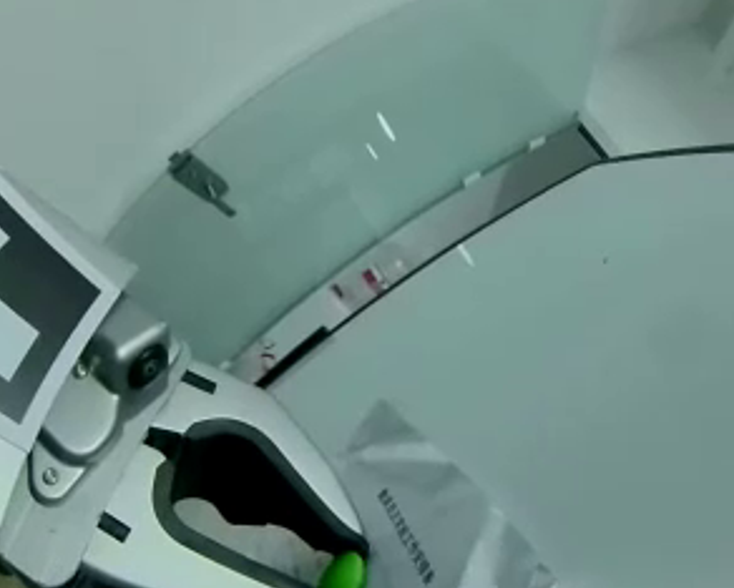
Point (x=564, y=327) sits 0.210 metres from the camera.
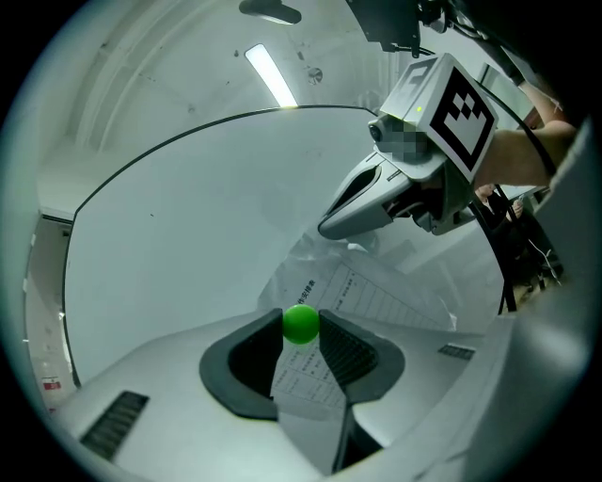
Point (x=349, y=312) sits 0.155 metres from the camera.
